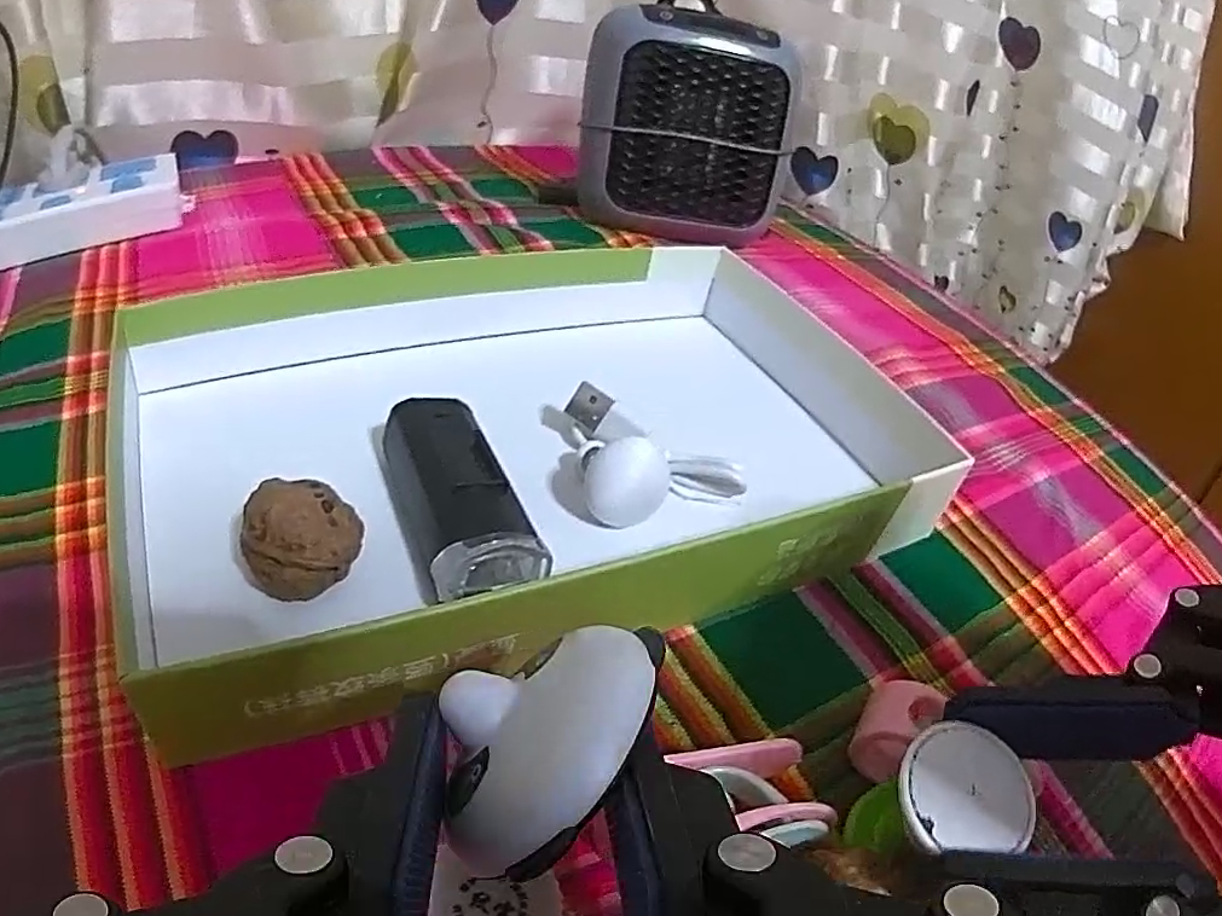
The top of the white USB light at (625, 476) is 2.6 centimetres above the tabletop.
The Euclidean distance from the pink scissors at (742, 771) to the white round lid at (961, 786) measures 4.6 centimetres.
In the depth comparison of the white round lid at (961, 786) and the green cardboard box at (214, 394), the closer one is the white round lid.
